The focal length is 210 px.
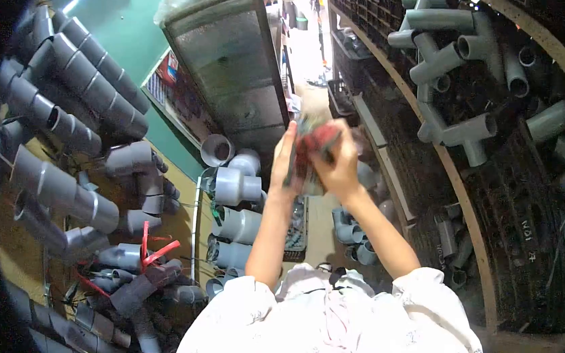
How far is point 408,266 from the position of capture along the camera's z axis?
27.4 cm

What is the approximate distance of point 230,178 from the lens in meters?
0.723

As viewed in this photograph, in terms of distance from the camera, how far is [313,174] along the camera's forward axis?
0.293 metres

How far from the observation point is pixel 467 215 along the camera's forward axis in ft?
0.815

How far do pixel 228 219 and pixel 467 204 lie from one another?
724 millimetres

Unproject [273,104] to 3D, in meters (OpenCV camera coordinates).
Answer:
(-0.040, -0.293, 0.820)

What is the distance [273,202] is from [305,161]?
0.267ft

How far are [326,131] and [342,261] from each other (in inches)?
43.48

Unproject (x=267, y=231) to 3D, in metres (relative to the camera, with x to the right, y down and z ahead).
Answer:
(-0.026, 0.091, 0.332)

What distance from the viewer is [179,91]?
30.05 inches

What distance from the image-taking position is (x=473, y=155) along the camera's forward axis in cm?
20.3

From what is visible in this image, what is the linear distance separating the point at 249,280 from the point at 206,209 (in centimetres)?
57.7

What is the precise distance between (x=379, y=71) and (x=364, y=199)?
0.578 meters

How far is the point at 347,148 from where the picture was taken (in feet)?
0.883

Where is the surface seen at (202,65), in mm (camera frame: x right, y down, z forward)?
(-325, -428, 687)

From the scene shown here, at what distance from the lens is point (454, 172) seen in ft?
0.917

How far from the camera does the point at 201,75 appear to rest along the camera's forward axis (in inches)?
29.18

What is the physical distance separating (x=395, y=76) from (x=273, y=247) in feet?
1.575
